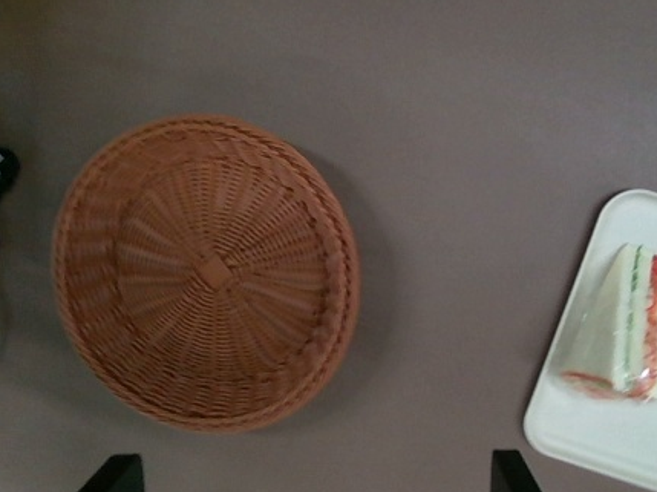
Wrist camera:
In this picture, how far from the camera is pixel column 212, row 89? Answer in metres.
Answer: Estimated at 0.587 m.
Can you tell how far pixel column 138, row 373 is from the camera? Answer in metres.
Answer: About 0.605 m from the camera.
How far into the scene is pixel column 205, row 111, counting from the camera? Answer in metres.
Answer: Depth: 0.591 m.
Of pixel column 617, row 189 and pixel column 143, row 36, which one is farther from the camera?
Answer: Pixel column 143, row 36, by depth.
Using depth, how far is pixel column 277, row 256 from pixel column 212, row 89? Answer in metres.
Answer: About 0.172 m apart.
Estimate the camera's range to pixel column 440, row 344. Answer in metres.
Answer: About 0.568 m.
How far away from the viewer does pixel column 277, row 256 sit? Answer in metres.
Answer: Close to 0.579 m.
